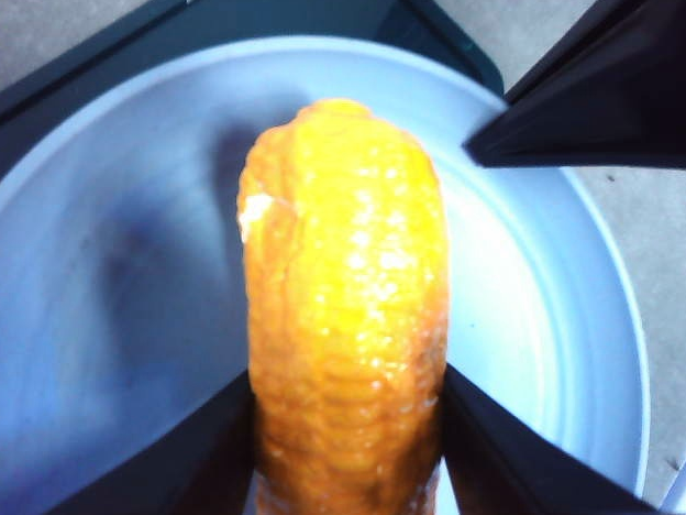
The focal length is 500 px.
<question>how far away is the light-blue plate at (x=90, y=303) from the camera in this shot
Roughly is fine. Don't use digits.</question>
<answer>Thirteen centimetres.</answer>
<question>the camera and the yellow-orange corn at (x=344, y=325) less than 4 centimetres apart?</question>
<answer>No.</answer>
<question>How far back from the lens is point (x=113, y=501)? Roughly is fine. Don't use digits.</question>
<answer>Seven centimetres.</answer>
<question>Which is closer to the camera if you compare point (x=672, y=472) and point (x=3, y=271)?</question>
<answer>Point (x=3, y=271).</answer>
